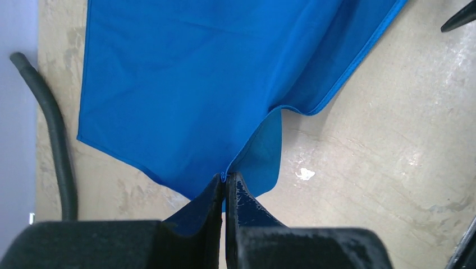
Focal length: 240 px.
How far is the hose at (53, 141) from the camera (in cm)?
45.1
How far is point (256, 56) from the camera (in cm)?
30.4
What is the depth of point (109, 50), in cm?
38.3
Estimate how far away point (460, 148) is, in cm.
25.1
